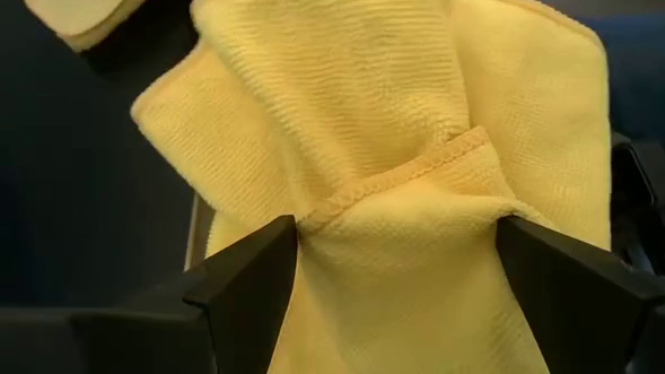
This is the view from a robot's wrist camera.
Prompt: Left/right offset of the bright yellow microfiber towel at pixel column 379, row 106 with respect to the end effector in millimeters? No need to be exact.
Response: 5 to the left

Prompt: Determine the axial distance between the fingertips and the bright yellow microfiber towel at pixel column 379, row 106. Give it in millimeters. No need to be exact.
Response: 13

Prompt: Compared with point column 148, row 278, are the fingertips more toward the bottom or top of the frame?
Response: top

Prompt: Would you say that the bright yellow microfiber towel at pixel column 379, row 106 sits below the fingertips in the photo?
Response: no

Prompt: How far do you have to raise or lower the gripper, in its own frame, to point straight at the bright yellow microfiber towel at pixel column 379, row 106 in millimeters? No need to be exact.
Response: 37 up

